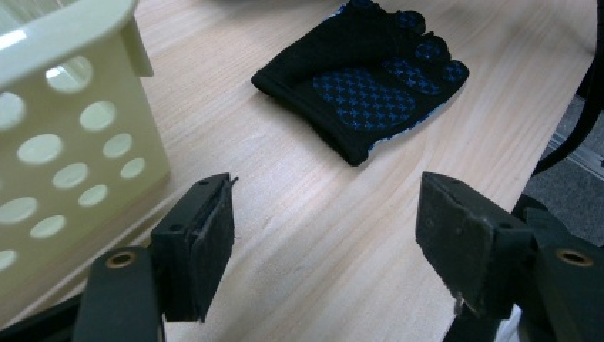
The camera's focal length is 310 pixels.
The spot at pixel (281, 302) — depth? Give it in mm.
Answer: 116 mm
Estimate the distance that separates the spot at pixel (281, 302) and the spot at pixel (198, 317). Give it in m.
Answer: 0.054 m
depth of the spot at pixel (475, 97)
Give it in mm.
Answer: 183 mm
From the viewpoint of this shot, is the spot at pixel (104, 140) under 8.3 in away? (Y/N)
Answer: Y
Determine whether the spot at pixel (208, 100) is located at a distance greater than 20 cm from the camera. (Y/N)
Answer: N
